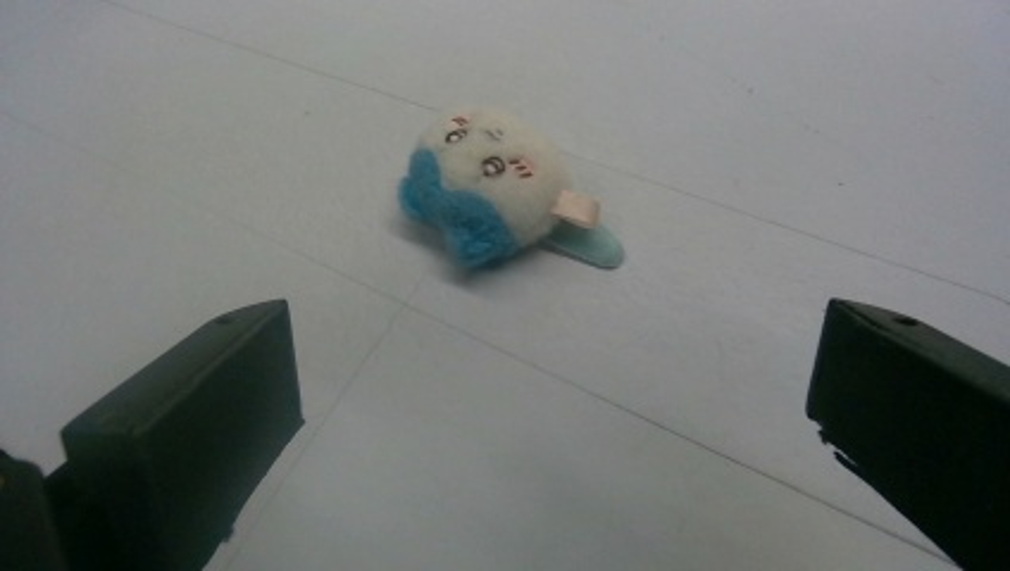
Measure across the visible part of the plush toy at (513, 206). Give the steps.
Real size ≈ 5.3 cm
Opposite edges: (461, 264), (561, 155)
Size in pixels = √((561 - 461)² + (264 - 155)²) = 148 px
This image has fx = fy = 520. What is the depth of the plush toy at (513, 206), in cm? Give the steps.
Distance = focal length · real size / size in pixels = 520 · 5.3 / 148 = 18.6 cm
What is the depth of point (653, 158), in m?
0.218
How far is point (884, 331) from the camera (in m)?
0.072
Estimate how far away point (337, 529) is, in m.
0.156
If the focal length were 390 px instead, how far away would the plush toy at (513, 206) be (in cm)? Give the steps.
Distance = focal length · real size / size in pixels = 390 · 5.3 / 148 = 14.0 cm
